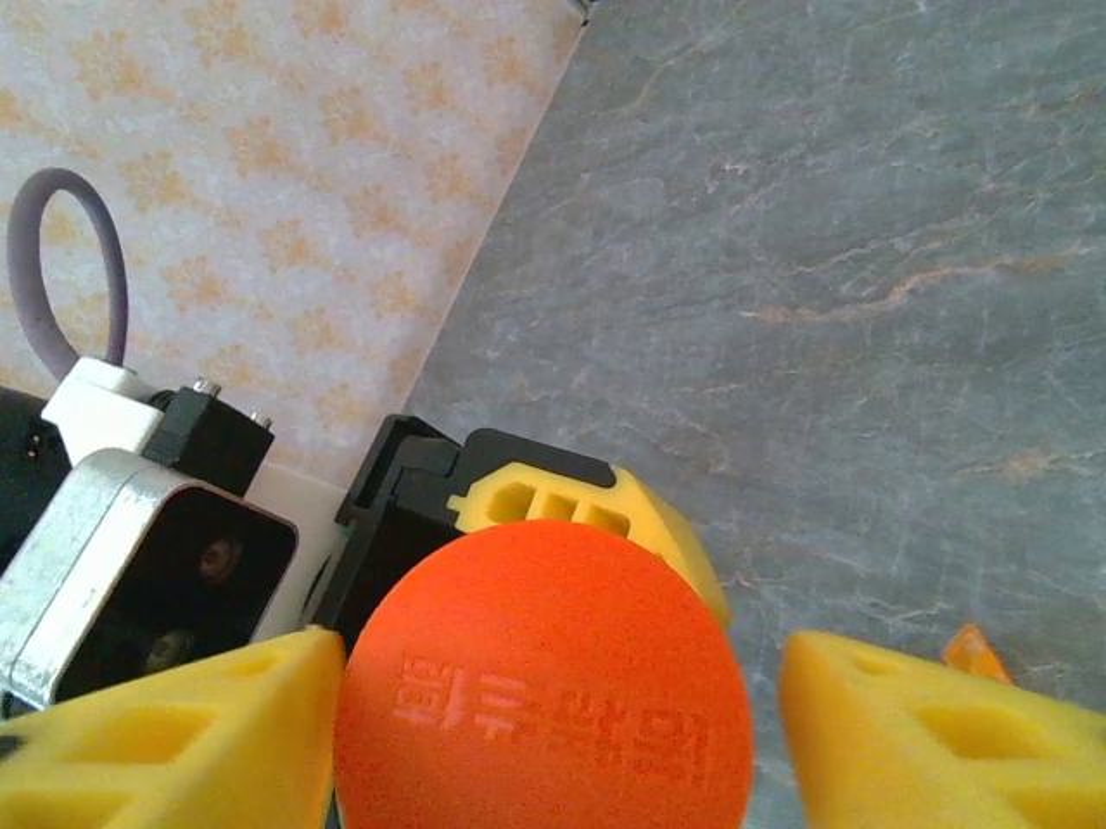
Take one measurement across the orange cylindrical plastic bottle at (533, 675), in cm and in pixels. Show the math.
Physical size ≈ 4.7 cm
Endpoints: (346, 675), (738, 675)
Apparent size = 738 − 346 = 392 px
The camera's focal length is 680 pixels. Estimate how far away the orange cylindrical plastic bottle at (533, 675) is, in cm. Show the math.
Distance from the camera = focal length × physical size ÷ apparent size = 680 × 4.7 ÷ 392 = 8.2 cm
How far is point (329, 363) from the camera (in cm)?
74.7
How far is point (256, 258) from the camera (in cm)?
67.0
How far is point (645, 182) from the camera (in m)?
0.549
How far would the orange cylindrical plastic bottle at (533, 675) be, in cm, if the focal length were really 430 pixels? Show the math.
Distance from the camera = focal length × physical size ÷ apparent size = 430 × 4.7 ÷ 392 = 5.2 cm
